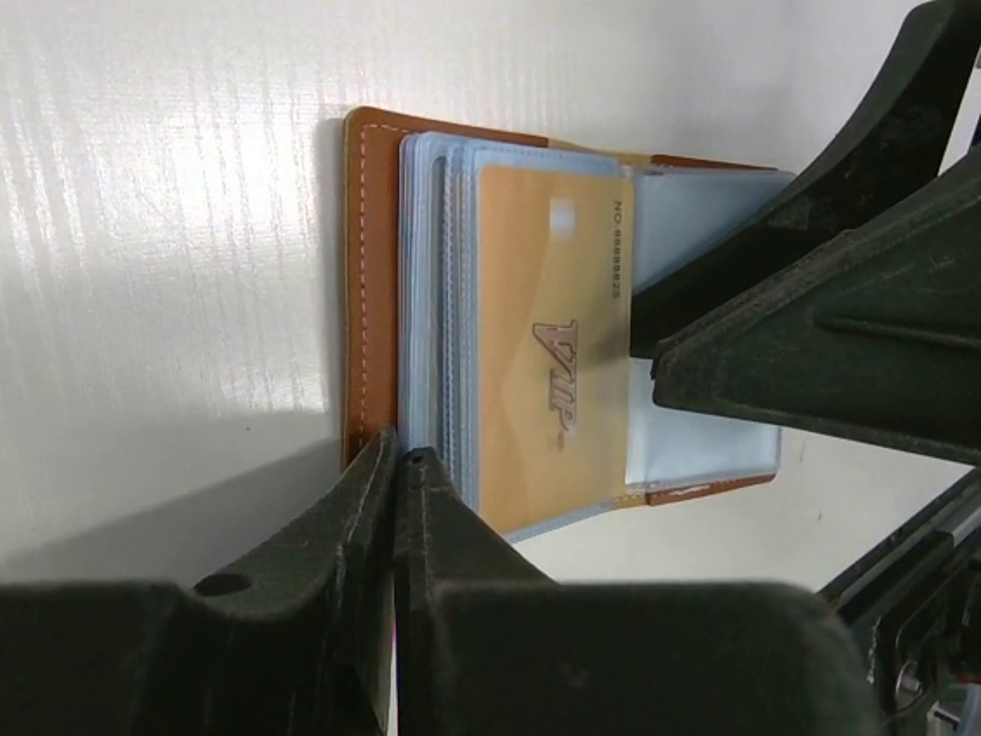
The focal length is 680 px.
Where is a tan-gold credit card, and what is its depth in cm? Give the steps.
Location: (554, 257)
Edges: (555, 172), (555, 518)
Size in the image = 518 - 172 = 346 px
Real size ≈ 8.5 cm
Distance from the camera = focal length · real size / size in the image = 680 · 8.5 / 346 = 16.7 cm
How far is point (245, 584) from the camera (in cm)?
7.6
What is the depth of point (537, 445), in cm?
16.7
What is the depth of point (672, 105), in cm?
21.3
